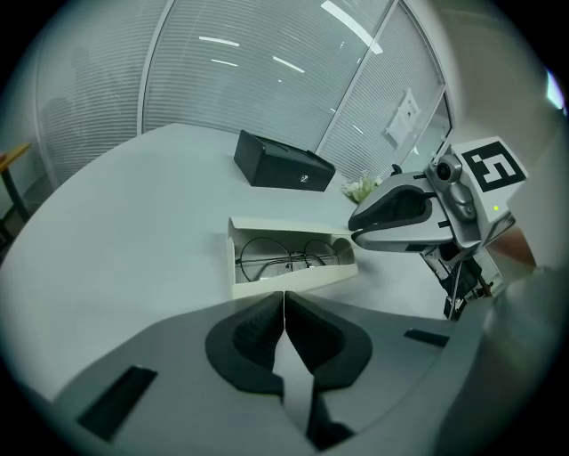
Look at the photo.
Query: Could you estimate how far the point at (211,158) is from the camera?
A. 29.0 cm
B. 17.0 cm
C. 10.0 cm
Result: A
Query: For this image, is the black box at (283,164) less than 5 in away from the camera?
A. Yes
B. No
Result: B
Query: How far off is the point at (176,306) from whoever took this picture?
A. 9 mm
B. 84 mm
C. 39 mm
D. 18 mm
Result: B
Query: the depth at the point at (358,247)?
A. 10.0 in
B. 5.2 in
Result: A
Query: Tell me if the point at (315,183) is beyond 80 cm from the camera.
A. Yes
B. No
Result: B
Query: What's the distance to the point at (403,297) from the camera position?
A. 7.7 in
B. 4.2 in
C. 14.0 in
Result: A
